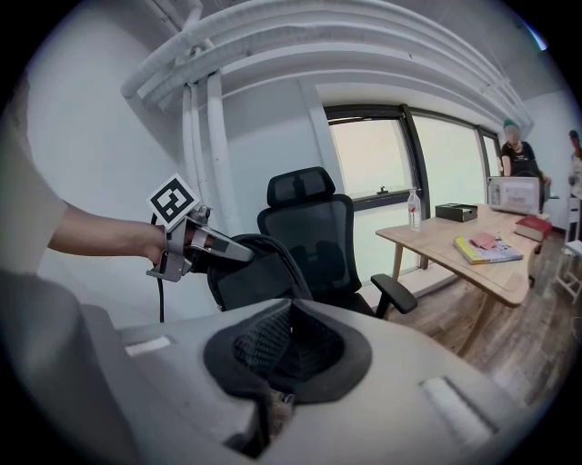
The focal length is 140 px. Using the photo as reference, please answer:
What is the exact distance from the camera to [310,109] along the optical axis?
716 mm

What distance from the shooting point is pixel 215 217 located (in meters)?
0.685

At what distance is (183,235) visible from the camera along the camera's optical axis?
162mm

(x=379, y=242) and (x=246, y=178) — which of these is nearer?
(x=246, y=178)

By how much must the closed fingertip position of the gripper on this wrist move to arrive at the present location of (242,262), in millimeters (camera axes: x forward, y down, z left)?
(122, 1, 80)

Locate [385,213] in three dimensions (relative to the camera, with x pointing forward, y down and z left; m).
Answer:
(1.137, -0.161, -0.868)

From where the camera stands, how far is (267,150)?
789 mm

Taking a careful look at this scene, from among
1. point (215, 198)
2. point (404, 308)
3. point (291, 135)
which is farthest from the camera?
point (291, 135)

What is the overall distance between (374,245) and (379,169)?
72.2cm

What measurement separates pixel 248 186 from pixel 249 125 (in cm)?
41.9

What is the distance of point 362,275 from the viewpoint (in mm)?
1282

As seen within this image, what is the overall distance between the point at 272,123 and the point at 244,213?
24.48 inches

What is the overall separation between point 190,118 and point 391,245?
1.904 metres

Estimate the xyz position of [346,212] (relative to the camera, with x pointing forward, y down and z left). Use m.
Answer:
(0.702, -0.097, -0.292)

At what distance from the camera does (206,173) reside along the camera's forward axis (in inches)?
25.55

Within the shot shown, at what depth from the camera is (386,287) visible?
46.2cm

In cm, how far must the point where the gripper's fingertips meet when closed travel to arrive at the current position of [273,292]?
12.1

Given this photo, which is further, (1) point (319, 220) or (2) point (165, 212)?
(1) point (319, 220)

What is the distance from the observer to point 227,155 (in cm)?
63.1

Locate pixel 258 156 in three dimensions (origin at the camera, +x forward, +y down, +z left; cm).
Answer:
(79.8, -47.4, 21.2)

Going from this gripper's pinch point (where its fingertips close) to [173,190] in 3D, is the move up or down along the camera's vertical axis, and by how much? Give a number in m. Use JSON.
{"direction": "up", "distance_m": 0.112}

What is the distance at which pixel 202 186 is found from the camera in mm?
639

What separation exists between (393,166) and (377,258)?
912 millimetres

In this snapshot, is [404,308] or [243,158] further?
[243,158]

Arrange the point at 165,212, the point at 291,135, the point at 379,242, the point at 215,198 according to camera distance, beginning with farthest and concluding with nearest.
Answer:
the point at 379,242 → the point at 291,135 → the point at 215,198 → the point at 165,212

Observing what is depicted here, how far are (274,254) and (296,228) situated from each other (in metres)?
0.499

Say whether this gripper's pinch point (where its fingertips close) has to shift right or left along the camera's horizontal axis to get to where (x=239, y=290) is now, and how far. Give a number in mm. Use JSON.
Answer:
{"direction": "left", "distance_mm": 81}
